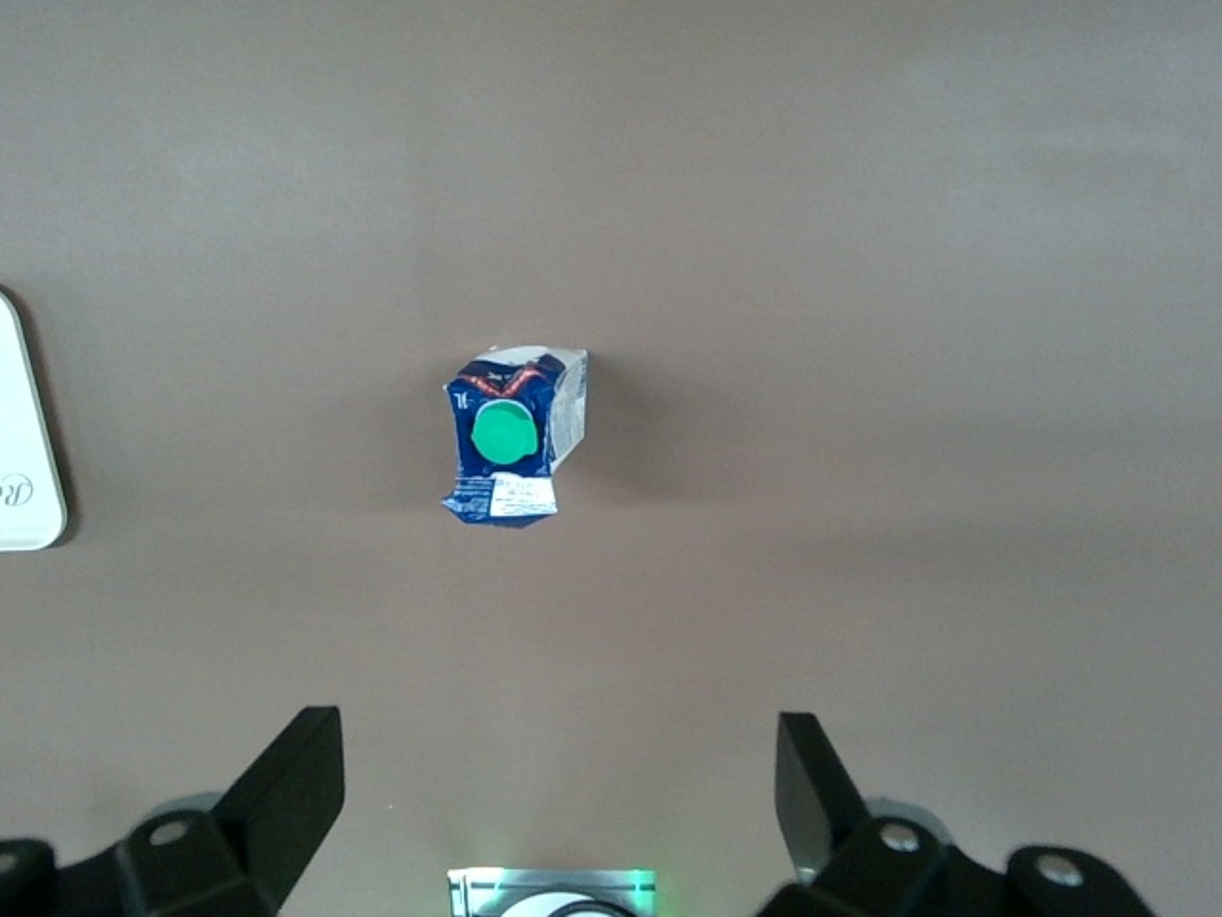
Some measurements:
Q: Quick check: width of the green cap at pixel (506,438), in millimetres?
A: 35mm
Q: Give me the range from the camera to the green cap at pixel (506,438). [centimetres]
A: 38.9cm
